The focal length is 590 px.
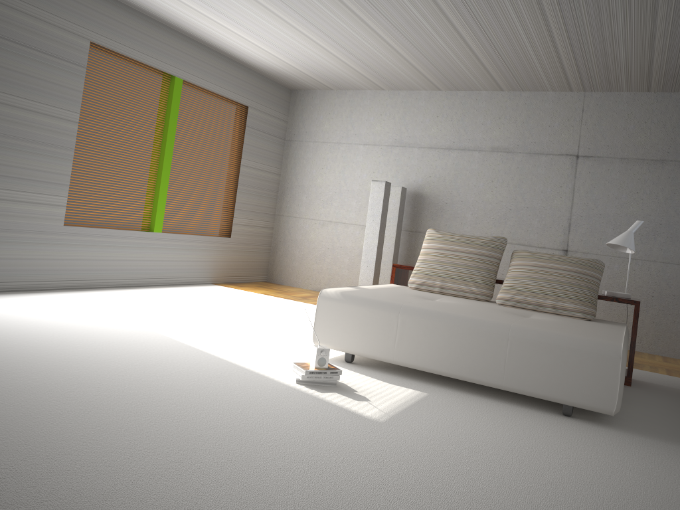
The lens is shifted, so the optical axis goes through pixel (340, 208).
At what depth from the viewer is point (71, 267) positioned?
20.2ft

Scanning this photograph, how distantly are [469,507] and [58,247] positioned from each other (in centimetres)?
509

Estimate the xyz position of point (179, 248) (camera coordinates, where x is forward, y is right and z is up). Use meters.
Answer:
(7.58, -2.07, -0.53)

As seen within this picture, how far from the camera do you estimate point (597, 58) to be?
623 centimetres

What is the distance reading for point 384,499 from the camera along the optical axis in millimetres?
2227

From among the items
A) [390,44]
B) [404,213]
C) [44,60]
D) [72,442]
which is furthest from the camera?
[404,213]

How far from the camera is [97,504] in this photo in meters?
1.92

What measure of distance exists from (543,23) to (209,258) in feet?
16.9

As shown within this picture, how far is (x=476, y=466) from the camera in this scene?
2682mm

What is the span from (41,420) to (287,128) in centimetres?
733

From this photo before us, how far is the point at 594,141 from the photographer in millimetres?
7438

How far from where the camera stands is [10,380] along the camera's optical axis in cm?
305

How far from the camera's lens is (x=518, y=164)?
7827 mm

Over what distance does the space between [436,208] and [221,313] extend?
3658 millimetres

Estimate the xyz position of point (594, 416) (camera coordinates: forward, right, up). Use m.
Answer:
(3.81, 1.65, -1.35)

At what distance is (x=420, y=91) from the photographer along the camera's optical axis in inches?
337

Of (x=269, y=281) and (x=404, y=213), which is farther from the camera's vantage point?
(x=269, y=281)

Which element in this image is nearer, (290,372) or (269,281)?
(290,372)

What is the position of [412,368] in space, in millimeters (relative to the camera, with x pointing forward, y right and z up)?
(4515, 559, -1237)

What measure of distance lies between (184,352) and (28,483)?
209 centimetres

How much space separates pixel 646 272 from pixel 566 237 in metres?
0.99

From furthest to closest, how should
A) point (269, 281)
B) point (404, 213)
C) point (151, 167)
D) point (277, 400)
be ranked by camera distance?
point (269, 281)
point (404, 213)
point (151, 167)
point (277, 400)

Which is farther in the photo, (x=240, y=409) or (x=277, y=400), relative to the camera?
(x=277, y=400)
